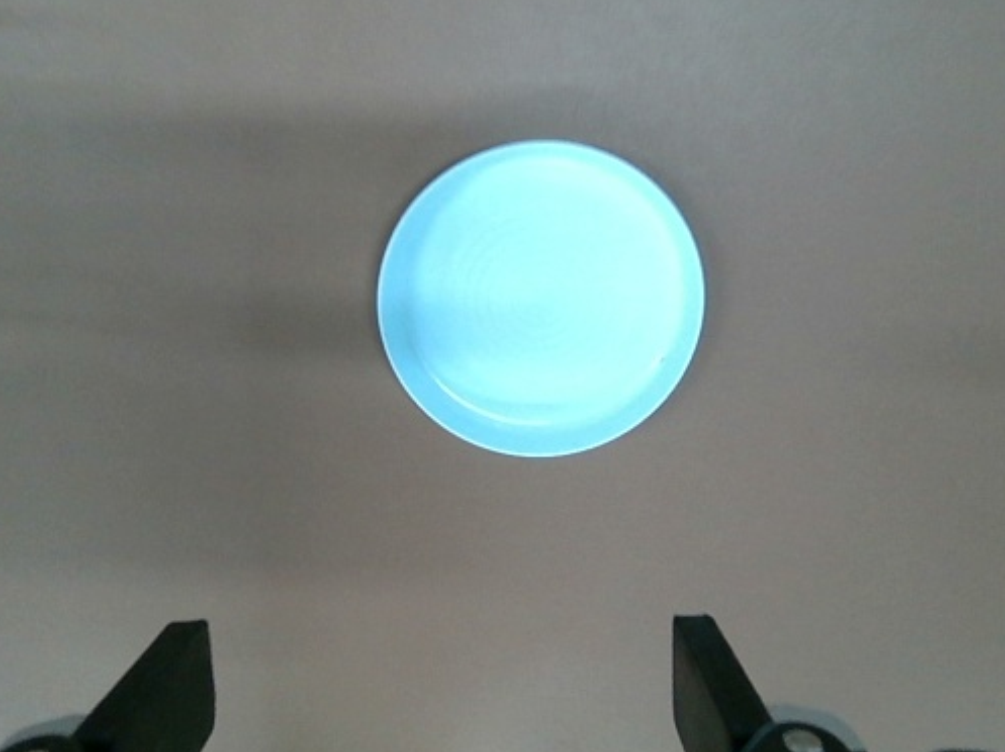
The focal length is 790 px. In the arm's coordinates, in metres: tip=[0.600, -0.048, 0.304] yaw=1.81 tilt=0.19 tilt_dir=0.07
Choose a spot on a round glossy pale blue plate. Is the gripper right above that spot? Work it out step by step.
Round glossy pale blue plate: at (540, 284)
Going straight down, the gripper lands at: (487, 289)
Offset right in the picture ≈ 0.032 m
Offset up in the picture ≈ 0.004 m
Picture right, in the arm's axes = (cos(yaw), sin(yaw)) = (cos(1.81), sin(1.81)) = (-0.237, 0.972)
Picture up, in the arm's axes = (-sin(yaw), cos(yaw)) = (-0.972, -0.237)
Move = offset right × picture right + offset up × picture up = 0.032 × (-0.237, 0.972) + 0.004 × (-0.972, -0.237) = (-0.011, 0.030) m
New position = tip + move = (0.600, -0.048) + (-0.011, 0.030) = (0.589, -0.018) m
Length of the move = √((-0.011)² + 0.030²) = 0.032 m
Lined up (within 0.02 m)? 0.032 ≥ 0.02, so no
